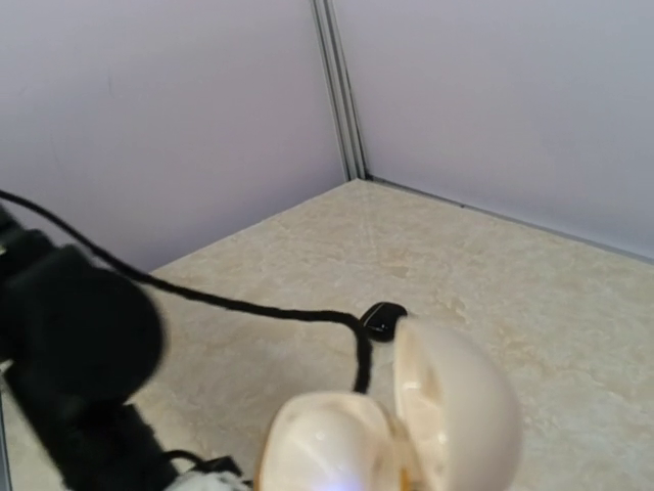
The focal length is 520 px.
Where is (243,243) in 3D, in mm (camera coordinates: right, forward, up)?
(-128, 854, 3)

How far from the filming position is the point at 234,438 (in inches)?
18.31

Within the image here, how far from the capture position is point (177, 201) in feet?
2.875

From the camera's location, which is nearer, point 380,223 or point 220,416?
point 220,416

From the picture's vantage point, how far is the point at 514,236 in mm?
690

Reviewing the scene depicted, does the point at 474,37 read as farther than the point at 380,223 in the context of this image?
No

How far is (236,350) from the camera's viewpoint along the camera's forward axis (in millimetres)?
591

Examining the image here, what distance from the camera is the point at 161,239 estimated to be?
0.877 metres

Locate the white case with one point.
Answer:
(409, 423)

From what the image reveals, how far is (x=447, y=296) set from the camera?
0.601m

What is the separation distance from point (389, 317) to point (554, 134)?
34.3 centimetres

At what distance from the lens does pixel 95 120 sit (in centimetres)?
76.0

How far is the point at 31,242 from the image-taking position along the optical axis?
26.8 cm

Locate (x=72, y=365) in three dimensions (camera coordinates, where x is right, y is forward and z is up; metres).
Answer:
(-0.096, 0.186, -0.046)

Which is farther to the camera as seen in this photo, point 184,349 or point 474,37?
point 474,37

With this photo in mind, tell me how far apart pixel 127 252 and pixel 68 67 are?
12.33 inches

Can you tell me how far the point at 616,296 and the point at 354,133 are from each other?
2.062 feet

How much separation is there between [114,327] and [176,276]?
2.004 feet
